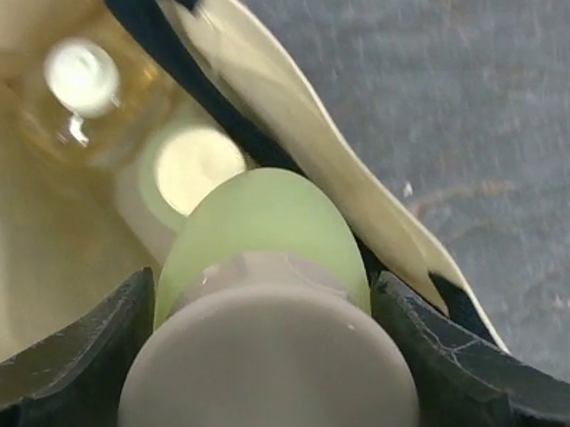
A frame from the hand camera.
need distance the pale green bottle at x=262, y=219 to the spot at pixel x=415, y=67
36.6 cm

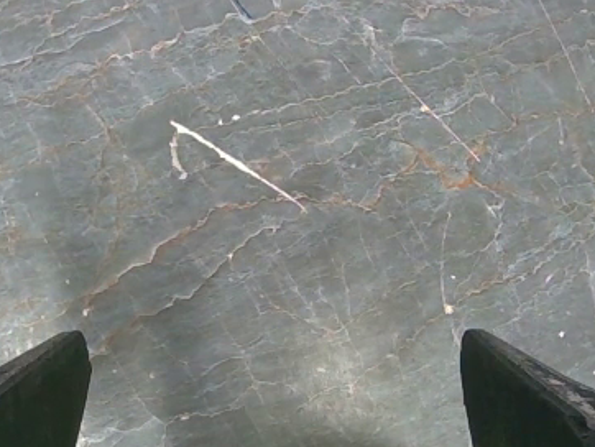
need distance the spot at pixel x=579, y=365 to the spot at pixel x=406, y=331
9.1 cm

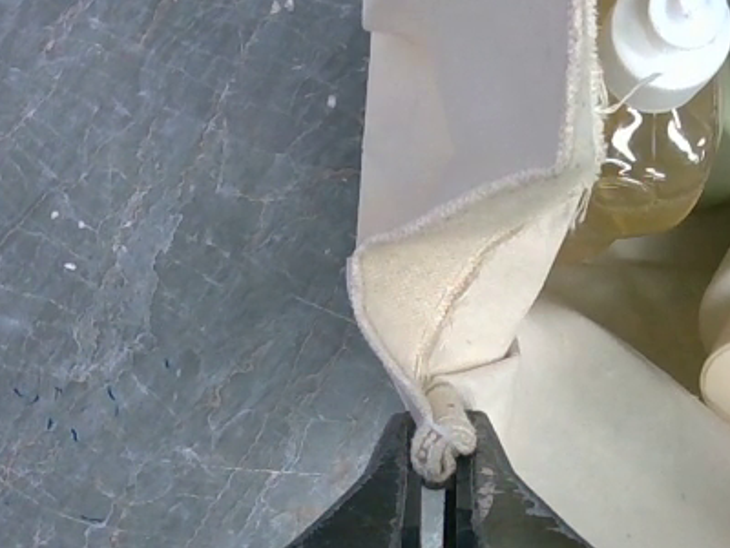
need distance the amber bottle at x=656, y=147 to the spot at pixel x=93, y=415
29.4 cm

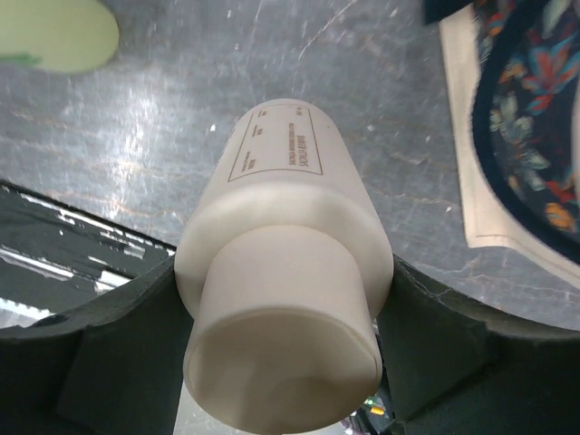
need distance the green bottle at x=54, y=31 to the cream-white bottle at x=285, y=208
21.3 cm

